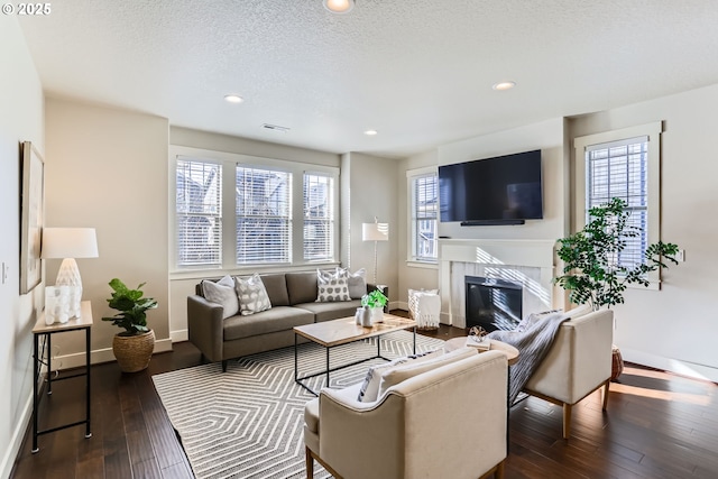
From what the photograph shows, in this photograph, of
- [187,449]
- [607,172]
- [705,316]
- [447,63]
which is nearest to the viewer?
[187,449]

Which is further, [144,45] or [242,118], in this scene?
[242,118]

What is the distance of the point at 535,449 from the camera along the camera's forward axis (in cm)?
230

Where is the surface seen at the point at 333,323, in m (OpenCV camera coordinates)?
(-0.26, 0.85, 3.68)

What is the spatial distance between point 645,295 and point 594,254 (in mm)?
849

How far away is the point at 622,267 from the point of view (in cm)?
375

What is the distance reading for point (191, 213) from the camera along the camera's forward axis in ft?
15.4

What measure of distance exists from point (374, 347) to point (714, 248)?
3458mm

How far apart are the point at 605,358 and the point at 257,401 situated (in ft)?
8.91

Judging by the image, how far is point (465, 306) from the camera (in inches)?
204

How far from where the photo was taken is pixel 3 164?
6.62 ft

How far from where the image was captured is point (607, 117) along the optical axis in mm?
3994

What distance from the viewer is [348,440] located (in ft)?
5.22

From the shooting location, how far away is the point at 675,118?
139 inches

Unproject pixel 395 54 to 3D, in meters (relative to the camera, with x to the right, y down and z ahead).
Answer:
(0.27, -1.38, 2.70)

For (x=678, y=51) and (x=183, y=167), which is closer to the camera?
(x=678, y=51)

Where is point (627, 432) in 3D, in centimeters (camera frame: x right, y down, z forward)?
(184, 132, 248)

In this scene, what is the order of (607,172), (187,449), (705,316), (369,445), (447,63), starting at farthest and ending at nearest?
(607,172) > (705,316) > (447,63) > (187,449) > (369,445)

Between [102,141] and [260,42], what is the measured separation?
242 centimetres

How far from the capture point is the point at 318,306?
4504 mm

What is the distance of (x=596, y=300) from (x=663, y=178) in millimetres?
1379

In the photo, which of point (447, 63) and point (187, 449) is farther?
point (447, 63)

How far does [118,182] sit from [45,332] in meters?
2.10
